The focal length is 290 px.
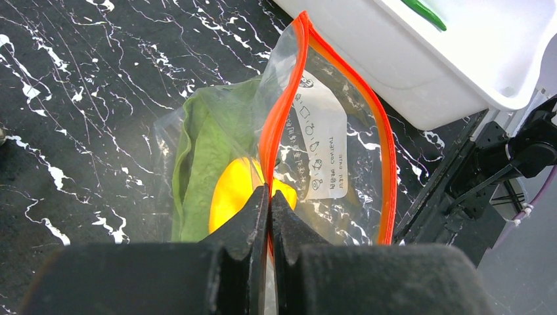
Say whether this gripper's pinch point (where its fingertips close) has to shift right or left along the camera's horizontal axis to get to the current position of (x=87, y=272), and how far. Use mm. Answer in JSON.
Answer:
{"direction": "left", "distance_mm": 20}

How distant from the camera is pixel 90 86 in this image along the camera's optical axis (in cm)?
34.8

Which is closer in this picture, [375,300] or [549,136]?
[375,300]

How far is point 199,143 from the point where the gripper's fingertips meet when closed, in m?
0.234

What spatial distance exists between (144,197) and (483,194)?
0.512 meters

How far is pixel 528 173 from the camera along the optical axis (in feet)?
1.324

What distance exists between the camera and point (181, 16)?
41.5 centimetres

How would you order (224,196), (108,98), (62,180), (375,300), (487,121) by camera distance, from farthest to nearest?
(487,121) → (108,98) → (62,180) → (224,196) → (375,300)

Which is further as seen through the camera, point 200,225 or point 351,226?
point 351,226

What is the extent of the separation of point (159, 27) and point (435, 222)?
0.498m

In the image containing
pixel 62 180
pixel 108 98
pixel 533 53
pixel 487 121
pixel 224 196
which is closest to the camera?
pixel 224 196

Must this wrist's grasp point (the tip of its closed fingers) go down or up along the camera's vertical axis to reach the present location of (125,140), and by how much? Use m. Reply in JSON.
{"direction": "up", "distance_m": 0.042}

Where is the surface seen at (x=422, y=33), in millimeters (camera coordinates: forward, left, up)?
(328, -174, 149)

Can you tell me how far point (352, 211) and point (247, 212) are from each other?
31.5cm

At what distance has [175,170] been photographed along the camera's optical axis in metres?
0.340

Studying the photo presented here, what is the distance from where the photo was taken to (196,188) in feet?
1.123

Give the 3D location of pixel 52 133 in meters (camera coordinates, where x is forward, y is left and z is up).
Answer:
(0.320, 0.252, 0.030)

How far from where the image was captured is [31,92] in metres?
0.327

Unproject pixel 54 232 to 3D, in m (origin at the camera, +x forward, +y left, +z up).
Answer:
(0.292, 0.228, -0.076)

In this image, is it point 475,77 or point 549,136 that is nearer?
point 475,77

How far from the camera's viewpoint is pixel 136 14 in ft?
1.299

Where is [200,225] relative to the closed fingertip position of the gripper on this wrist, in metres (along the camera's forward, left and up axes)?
(0.178, 0.083, -0.057)

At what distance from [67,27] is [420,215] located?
0.555m

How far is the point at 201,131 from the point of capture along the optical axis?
366mm

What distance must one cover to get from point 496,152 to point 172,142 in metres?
0.488

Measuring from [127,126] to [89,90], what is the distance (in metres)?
0.066

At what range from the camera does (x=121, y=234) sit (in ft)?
1.014
